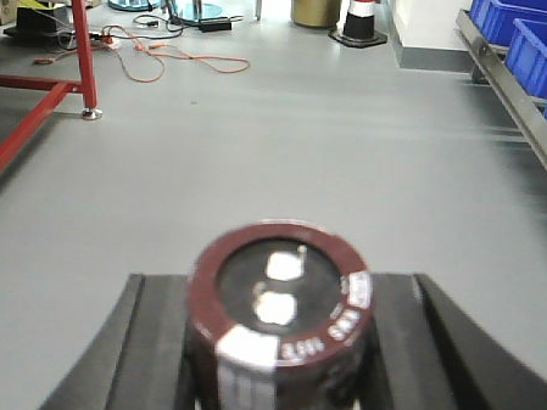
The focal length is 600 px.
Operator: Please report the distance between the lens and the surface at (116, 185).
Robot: 1995 millimeters
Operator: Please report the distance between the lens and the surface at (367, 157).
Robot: 2207 millimeters
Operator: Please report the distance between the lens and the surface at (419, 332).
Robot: 105 millimeters
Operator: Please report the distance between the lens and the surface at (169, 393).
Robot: 92 millimeters
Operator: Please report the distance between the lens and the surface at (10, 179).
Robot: 2004 millimeters
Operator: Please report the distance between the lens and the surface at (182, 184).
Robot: 2017 millimeters
